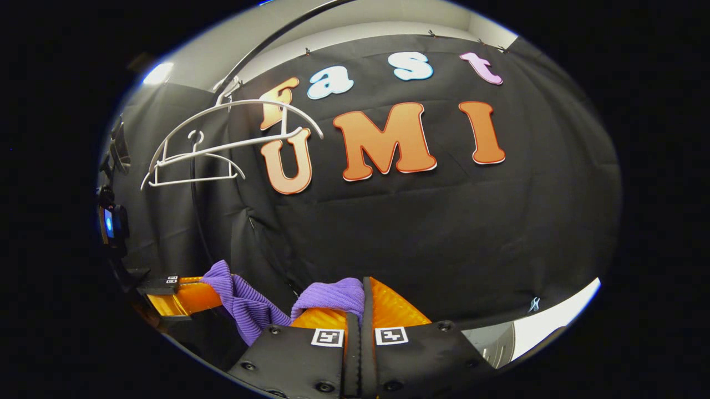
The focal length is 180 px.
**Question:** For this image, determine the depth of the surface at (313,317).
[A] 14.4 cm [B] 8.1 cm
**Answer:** B

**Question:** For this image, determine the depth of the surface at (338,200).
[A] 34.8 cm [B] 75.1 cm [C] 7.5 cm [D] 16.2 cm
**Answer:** B

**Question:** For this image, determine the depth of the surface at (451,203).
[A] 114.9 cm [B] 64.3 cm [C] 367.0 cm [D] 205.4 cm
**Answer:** B

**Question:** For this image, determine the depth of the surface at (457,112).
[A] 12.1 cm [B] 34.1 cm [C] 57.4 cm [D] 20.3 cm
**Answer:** C

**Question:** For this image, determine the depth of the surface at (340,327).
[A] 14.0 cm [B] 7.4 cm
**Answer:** B

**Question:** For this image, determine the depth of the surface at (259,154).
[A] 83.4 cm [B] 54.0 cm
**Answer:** A

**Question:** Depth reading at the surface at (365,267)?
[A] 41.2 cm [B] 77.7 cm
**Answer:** B

